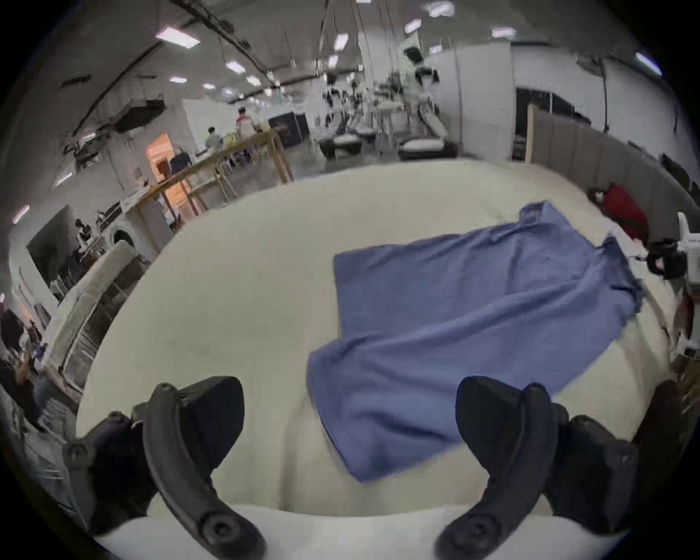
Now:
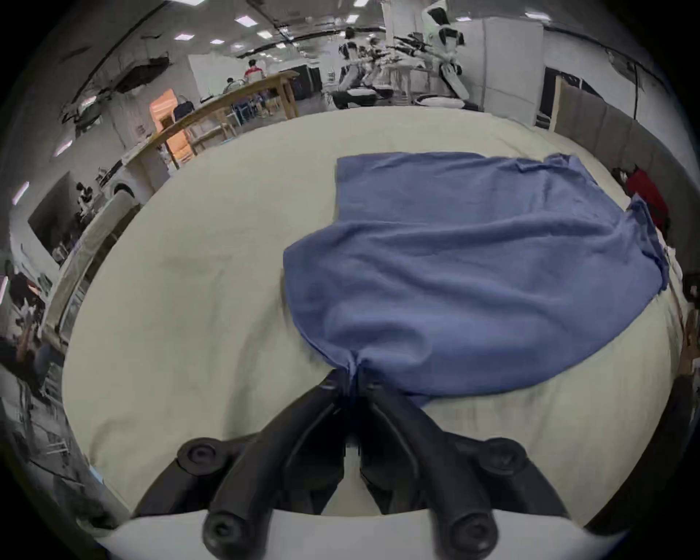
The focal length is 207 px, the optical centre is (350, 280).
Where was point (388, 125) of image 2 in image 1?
[374, 200]
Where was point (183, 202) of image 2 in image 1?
[193, 280]
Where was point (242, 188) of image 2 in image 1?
[251, 278]
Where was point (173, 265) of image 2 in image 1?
[200, 353]
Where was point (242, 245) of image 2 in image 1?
[264, 346]
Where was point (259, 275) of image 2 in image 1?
[285, 375]
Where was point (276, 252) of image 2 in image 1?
[295, 355]
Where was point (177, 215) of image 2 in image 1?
[190, 294]
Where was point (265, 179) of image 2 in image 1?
[271, 271]
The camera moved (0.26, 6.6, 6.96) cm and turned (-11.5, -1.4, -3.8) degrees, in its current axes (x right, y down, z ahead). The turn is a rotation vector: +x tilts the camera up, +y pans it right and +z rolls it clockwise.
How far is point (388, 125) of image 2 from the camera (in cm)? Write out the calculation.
Same point in image 1: (374, 200)
Lens distortion: too large to triangulate
Estimated depth ~ 41.9 cm
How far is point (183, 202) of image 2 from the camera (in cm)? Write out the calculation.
Same point in image 1: (193, 280)
Lens distortion: too large to triangulate
Estimated depth ~ 34.8 cm
